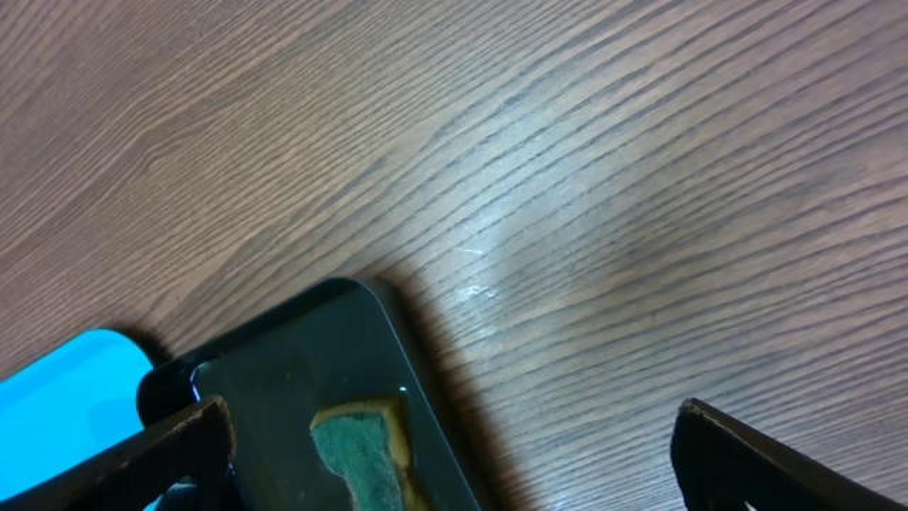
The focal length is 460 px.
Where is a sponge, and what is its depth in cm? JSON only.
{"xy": [361, 454], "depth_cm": 26.6}
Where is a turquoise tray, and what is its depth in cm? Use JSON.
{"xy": [71, 383], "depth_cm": 35.7}
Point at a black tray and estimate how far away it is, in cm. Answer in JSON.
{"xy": [284, 371], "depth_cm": 30.0}
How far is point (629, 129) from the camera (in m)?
0.236
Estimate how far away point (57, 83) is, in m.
0.332
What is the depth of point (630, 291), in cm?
24.4
